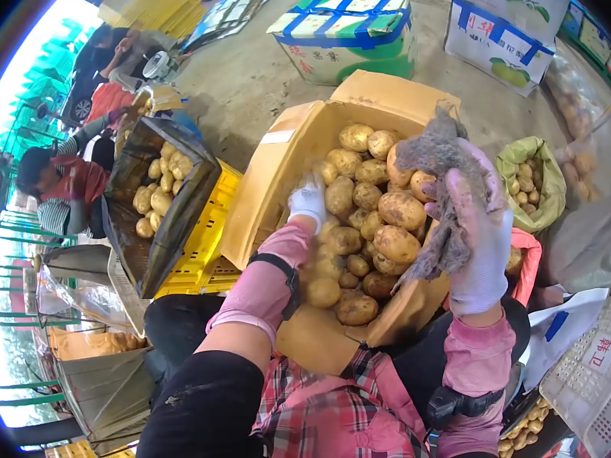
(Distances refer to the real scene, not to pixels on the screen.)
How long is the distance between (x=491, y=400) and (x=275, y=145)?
0.619 metres

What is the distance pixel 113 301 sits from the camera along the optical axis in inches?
34.72

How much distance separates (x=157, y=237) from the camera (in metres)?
0.474

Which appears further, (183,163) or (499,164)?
(183,163)

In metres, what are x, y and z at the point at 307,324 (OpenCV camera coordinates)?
(0.003, 0.189, 0.438)

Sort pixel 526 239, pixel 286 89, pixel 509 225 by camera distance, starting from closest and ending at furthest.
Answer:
pixel 509 225 < pixel 526 239 < pixel 286 89

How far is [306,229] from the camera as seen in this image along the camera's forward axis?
0.460 metres

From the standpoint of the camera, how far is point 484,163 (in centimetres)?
16.3

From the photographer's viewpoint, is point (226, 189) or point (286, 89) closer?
point (226, 189)

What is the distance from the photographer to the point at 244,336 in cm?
23.1

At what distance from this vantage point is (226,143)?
1050 mm

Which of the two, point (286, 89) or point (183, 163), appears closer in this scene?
point (183, 163)

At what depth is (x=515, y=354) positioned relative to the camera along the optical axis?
199mm

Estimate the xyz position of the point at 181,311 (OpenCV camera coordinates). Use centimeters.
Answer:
(-24.6, 15.7, 39.3)

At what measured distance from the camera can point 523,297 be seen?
0.349m

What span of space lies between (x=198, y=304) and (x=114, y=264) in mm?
979

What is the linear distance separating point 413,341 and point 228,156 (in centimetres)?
103.4

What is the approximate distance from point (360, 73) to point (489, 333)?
59.3 cm

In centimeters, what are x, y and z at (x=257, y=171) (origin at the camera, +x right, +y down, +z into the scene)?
(-11.3, -13.7, 53.6)

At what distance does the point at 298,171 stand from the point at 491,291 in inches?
19.29

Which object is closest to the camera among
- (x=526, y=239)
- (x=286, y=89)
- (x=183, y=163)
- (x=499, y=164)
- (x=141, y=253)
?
(x=526, y=239)

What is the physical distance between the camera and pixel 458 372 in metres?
0.185

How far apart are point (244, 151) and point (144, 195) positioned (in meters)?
0.473
